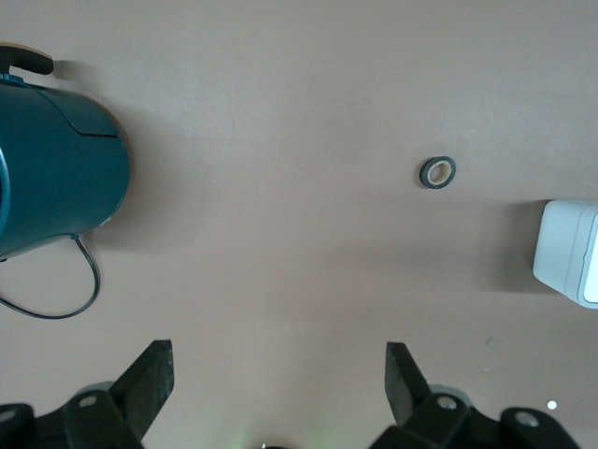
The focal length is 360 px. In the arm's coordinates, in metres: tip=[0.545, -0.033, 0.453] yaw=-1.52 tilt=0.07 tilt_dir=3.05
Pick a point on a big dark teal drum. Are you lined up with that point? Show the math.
Big dark teal drum: pixel (63, 152)
Spot straight below the gripper: (298, 222)
Gap right in the picture ~ -0.282 m
Gap up in the picture ~ 0.118 m
Picture right, in the arm's axes = (cos(yaw), sin(yaw)) = (cos(-1.52), sin(-1.52)) = (0.051, -0.999)
Picture up, in the arm's axes = (-sin(yaw), cos(yaw)) = (0.999, 0.051)
Move = gap right * picture right + gap up * picture up = -0.282 * (0.051, -0.999) + 0.118 * (0.999, 0.051) = (0.103, 0.288) m
Goal = tip + move = (0.545, -0.033) + (0.103, 0.288) = (0.648, 0.255) m
Length of the move = sqrt(0.103**2 + 0.288**2) = 0.306 m
Lined up (within 0.02 m)? 0.306 >= 0.02, so no
